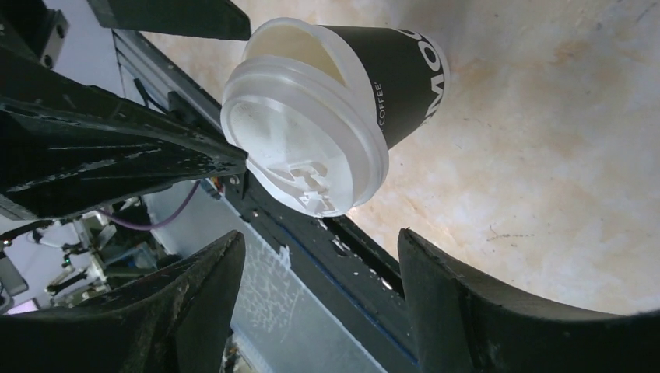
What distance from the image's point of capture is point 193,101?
47.8 cm

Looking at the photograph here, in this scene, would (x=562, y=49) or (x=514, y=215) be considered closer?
(x=562, y=49)

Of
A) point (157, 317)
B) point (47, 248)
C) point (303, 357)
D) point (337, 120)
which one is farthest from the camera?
point (47, 248)

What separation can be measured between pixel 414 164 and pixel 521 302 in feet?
0.640

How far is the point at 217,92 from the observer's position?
42.6 cm

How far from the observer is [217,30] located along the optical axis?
18.1 centimetres

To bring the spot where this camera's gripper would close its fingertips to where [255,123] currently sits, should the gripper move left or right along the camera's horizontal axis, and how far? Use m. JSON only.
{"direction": "left", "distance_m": 0.030}

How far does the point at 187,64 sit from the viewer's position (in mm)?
453

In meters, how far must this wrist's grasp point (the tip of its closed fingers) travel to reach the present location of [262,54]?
0.086

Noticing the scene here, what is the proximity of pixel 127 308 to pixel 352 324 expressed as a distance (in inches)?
14.49

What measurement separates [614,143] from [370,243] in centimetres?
21.1

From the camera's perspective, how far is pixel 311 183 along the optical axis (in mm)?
159

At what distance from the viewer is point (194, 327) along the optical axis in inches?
3.56

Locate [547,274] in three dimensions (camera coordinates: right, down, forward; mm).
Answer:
(143, 57, 220)

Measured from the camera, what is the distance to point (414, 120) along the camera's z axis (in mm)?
183

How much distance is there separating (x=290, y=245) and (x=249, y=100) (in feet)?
1.011

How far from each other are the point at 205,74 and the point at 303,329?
0.382m

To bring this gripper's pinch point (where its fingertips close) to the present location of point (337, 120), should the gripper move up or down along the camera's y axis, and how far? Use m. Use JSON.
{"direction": "up", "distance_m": 0.048}

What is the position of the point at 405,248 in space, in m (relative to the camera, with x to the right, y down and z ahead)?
(0.030, 0.024, 0.135)

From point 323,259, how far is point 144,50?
0.445 m

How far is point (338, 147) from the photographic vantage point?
0.136 metres

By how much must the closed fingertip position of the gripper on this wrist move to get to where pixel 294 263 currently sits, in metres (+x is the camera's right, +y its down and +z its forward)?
(-0.043, 0.077, 0.291)

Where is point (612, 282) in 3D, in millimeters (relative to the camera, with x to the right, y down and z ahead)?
(166, 55, 195)

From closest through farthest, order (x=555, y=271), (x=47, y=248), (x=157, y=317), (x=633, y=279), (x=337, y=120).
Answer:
(x=157, y=317), (x=337, y=120), (x=633, y=279), (x=555, y=271), (x=47, y=248)

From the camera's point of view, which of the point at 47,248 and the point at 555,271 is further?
the point at 47,248

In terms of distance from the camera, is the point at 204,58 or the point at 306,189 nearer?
the point at 306,189

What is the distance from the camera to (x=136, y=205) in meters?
0.897
